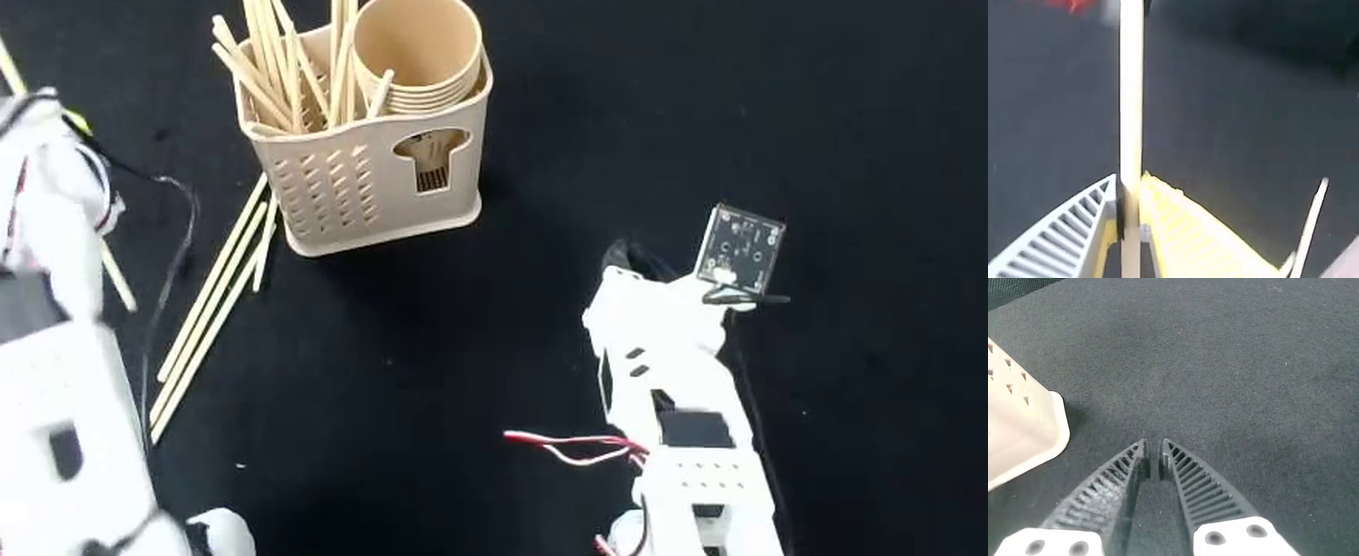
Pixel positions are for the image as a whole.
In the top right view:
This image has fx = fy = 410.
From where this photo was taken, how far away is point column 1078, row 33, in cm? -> 42.5cm
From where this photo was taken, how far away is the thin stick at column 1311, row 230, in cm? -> 33.0cm
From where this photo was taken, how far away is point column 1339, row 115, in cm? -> 39.5cm
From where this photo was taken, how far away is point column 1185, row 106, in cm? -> 38.5cm
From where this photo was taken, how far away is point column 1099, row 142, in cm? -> 35.5cm
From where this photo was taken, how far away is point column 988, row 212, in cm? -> 31.1cm
